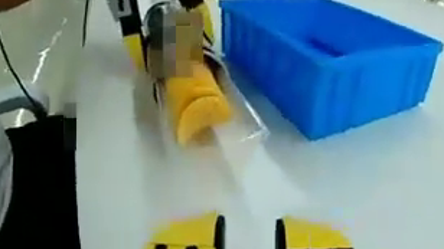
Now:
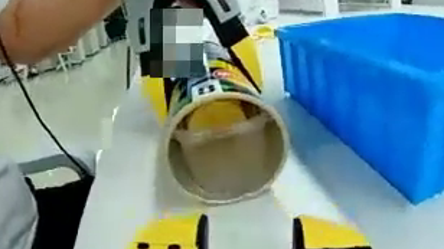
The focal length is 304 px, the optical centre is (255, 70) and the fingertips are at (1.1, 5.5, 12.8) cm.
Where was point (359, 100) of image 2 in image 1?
[275, 64]
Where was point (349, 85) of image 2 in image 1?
[269, 52]
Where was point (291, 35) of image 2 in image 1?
[232, 7]
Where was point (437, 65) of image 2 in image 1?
[339, 48]
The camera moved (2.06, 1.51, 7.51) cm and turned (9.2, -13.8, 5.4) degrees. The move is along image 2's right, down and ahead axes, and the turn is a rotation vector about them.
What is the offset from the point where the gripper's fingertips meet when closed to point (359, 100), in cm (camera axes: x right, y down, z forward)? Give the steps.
Same point in image 1: (275, 64)
Lens distortion: small
Without the rotation = (275, 64) rotated by (-9.2, 13.8, -5.4) degrees = (354, 109)
Disparity in y = 109 - 100 = 9 px, too small to triangulate
Depth by eye ≈ 17.9 cm
Right of the camera ≈ 6.4 cm
Down from the camera ≈ 1.9 cm
From the fingertips = (right, down, depth) - fingertips = (6.4, 1.9, 17.9) - (1.1, 5.5, 12.8) = (5.3, -3.6, 5.1) cm
Between the fingers? no
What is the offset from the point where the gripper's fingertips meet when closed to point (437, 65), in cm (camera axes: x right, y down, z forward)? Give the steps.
Same point in image 1: (339, 48)
Lens distortion: too large to triangulate
Depth by eye ≈ 28.7 cm
Right of the camera ≈ 19.7 cm
Down from the camera ≈ -0.5 cm
From the fingertips = (right, down, depth) - fingertips = (19.7, -0.5, 28.7) - (1.1, 5.5, 12.8) = (18.6, -6.0, 15.9) cm
Between the fingers? no
